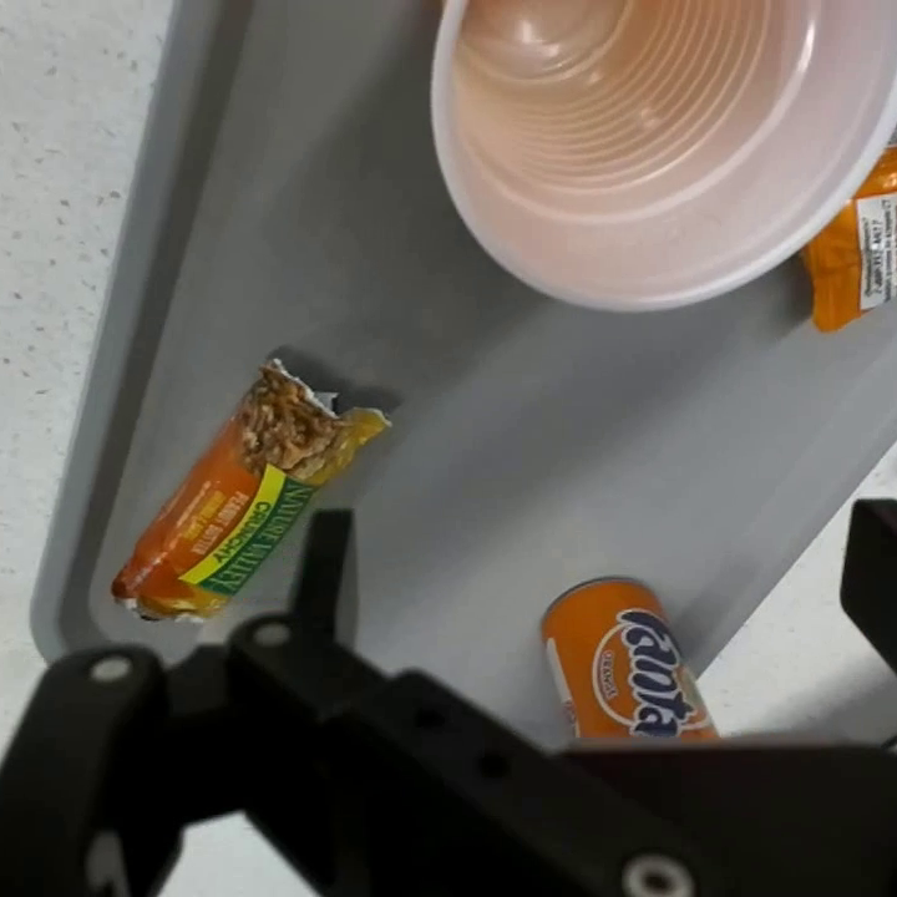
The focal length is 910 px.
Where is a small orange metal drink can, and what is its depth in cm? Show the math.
Pixel: (623, 659)
Opposite edges: (558, 695), (677, 648)
Size in pixels = sqrt((677 - 558)**2 + (695 - 648)**2) = 128 px
Actual size ~ 5.3 cm
Distance from the camera = focal length * actual size / size in pixels = 910 * 5.3 / 128 = 37.7 cm
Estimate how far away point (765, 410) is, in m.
0.37
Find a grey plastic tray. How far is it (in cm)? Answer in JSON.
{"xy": [597, 436], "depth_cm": 36.8}
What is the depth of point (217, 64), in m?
0.27
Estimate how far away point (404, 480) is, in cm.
36.9
